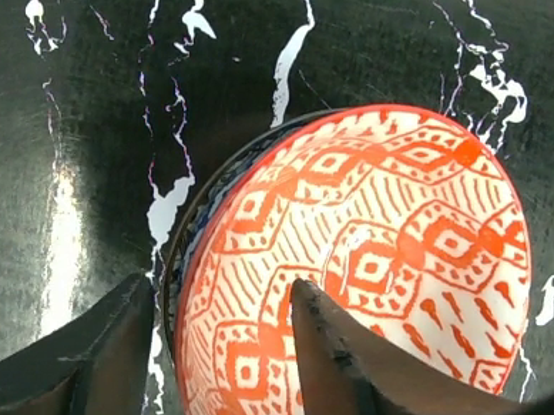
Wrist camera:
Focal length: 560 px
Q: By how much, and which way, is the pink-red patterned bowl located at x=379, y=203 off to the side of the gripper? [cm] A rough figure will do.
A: 5 centimeters right
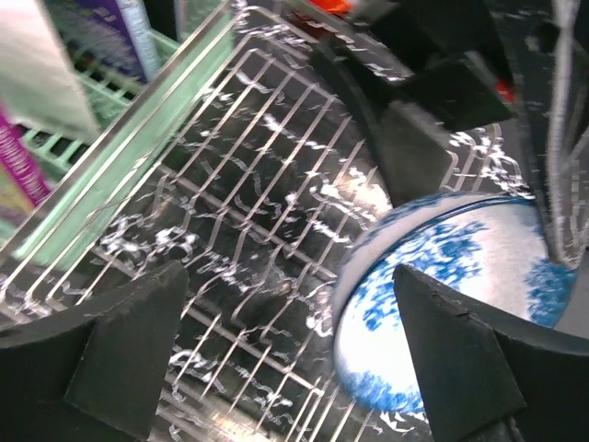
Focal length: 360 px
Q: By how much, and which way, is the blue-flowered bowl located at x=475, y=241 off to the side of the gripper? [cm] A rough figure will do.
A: 8 centimeters right
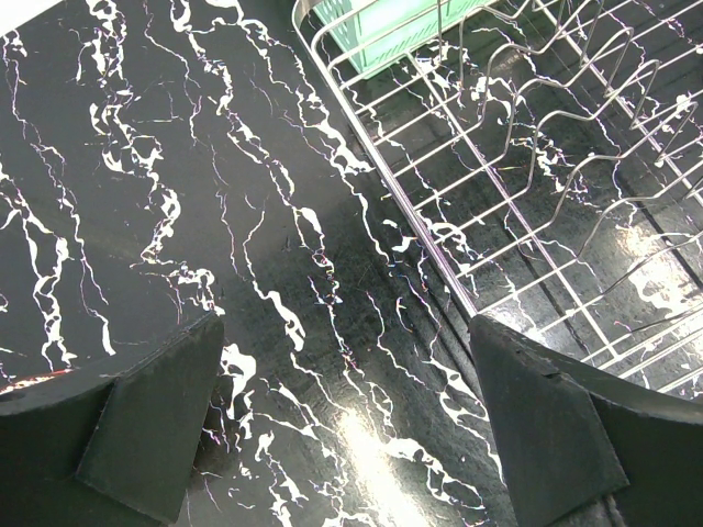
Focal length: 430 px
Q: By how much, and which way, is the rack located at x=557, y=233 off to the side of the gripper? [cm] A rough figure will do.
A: 16 centimeters right
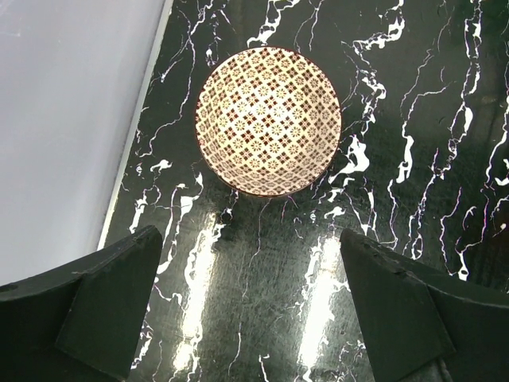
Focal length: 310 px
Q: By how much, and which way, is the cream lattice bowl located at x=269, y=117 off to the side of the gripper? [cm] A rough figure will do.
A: 1 centimeter right
